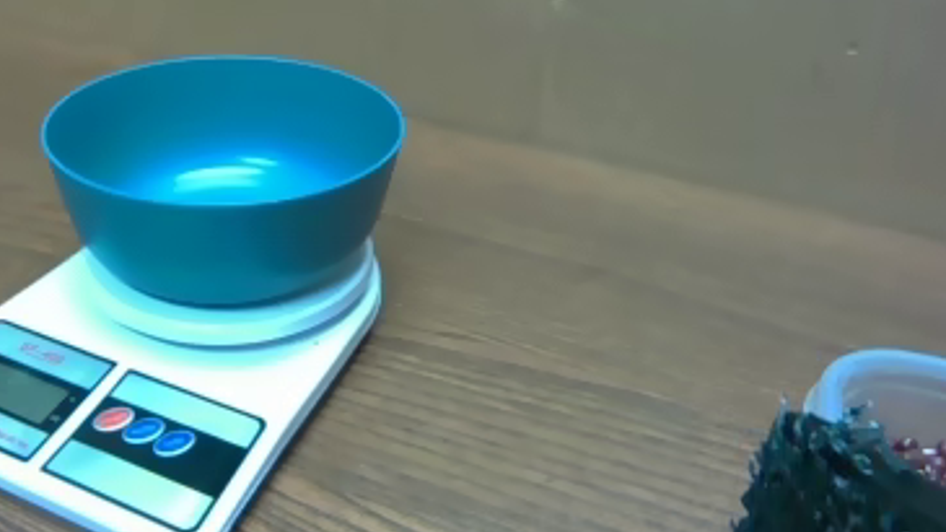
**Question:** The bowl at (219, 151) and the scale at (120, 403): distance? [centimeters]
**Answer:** about 16.8 cm

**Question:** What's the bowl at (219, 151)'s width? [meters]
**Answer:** about 0.135 m

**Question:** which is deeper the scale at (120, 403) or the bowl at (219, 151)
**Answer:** the bowl

